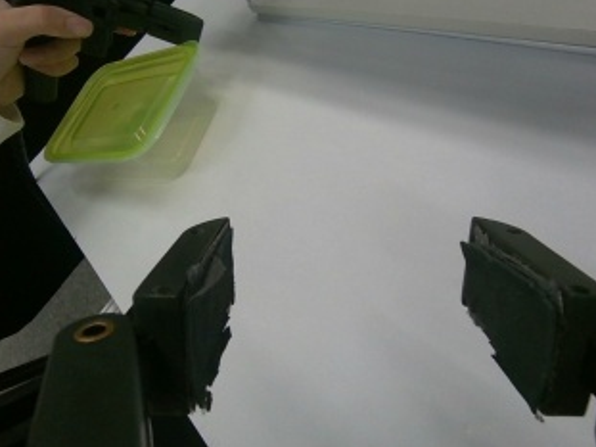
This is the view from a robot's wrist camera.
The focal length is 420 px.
Operator: please estimate depth for the spot at (6, 348)
Answer in mm. Use a full sentence.
Robot: The camera sees the spot at (6, 348) at a depth of 1355 mm.
Operator: the spot at (2, 254) vs the spot at (184, 70), which is further away
Use a full sentence.
Robot: Between the spot at (2, 254) and the spot at (184, 70), the object deeper in the scene is the spot at (2, 254).
Operator: Is the spot at (123, 62) nearer the camera than the spot at (340, 196), or is it the reverse? Use a full sentence.
Robot: The spot at (123, 62) and the spot at (340, 196) differ in depth, and the closer of them is the spot at (340, 196).
